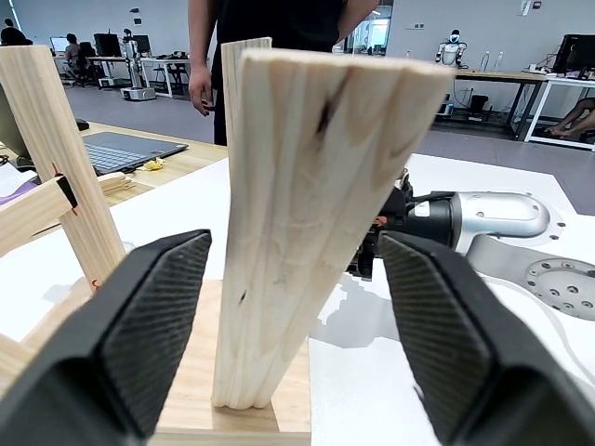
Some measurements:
Which sits further from the lens, the surface at <148, 151> or the surface at <281, 413>?
the surface at <148, 151>
Find the depth of the surface at <241, 356>.
~13.8 cm
i need the depth for the surface at <568, 377>
~4.3 cm
depth from camera for the surface at <423, 222>
~22.6 cm
Is the surface at <164, 195> more in the foreground than the surface at <373, 177>?
no
